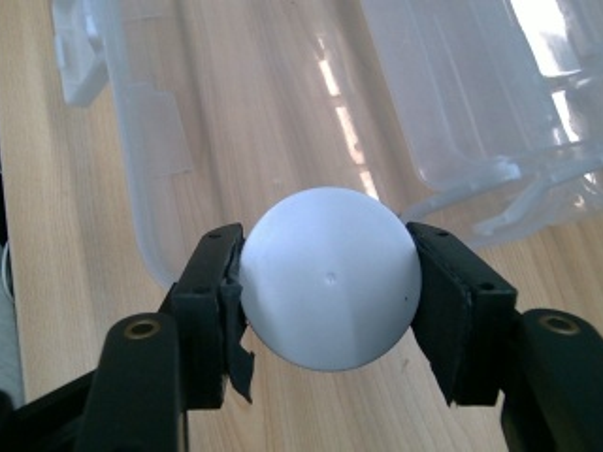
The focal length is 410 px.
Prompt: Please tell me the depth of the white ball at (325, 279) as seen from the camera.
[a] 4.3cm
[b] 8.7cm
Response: [b] 8.7cm

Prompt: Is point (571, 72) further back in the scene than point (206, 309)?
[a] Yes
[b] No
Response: [a] Yes

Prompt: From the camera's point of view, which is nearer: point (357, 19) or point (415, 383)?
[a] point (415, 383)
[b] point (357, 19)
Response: [a] point (415, 383)

